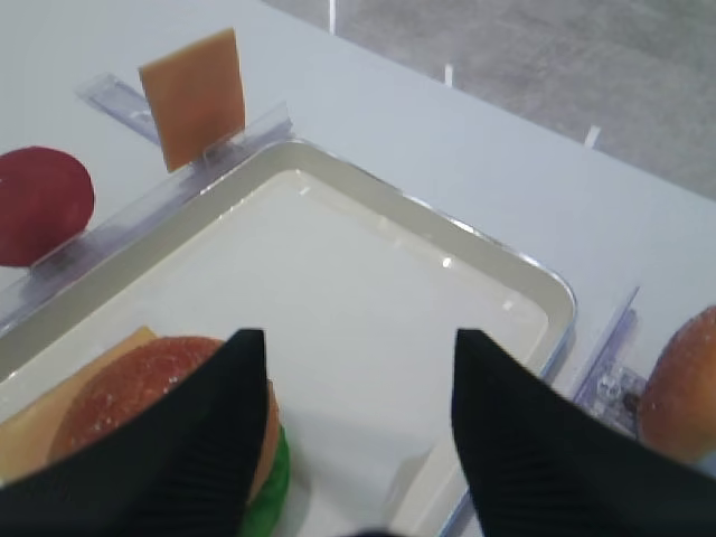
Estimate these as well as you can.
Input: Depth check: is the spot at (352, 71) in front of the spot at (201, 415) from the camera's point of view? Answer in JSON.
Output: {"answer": false}
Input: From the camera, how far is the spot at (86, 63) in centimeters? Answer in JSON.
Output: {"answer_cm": 52.4}
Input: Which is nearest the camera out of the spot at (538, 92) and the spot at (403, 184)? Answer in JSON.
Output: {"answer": "spot at (403, 184)"}
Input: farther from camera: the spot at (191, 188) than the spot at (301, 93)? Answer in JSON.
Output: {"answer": false}
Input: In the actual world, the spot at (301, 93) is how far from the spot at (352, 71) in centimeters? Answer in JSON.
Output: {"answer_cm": 6.2}
